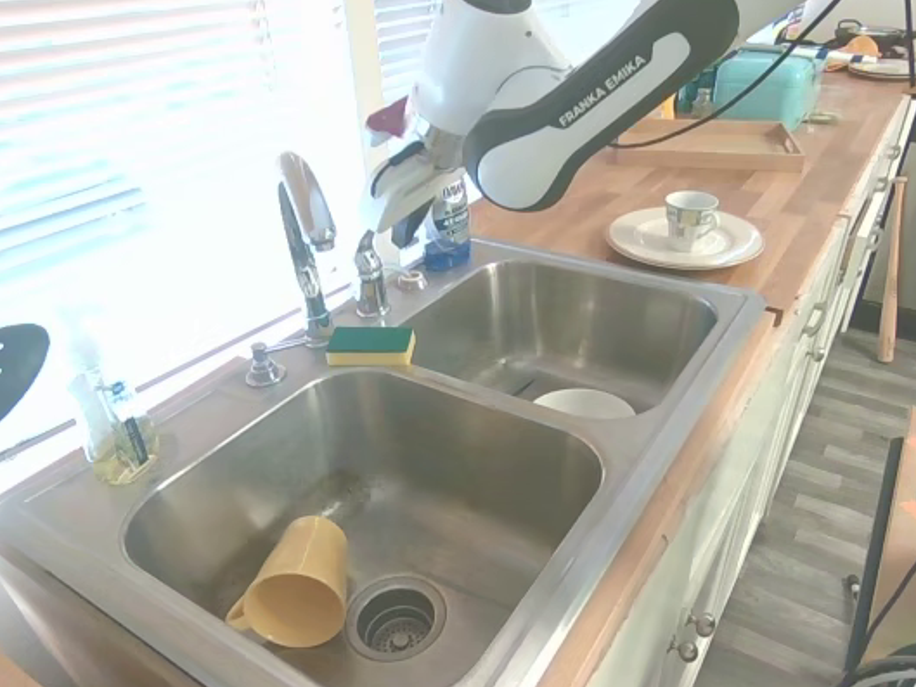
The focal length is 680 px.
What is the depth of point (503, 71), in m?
0.631
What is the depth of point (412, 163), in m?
0.711
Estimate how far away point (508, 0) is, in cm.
59.3
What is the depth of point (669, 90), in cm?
52.7
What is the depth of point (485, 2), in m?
0.586
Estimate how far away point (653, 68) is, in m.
0.517
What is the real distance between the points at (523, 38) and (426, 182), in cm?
19.7
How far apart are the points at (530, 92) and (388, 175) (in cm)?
17.0
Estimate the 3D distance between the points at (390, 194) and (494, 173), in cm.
14.5
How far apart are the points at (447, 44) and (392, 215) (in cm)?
18.7
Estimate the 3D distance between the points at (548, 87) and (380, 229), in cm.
23.4
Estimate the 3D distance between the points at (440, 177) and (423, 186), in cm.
3.1
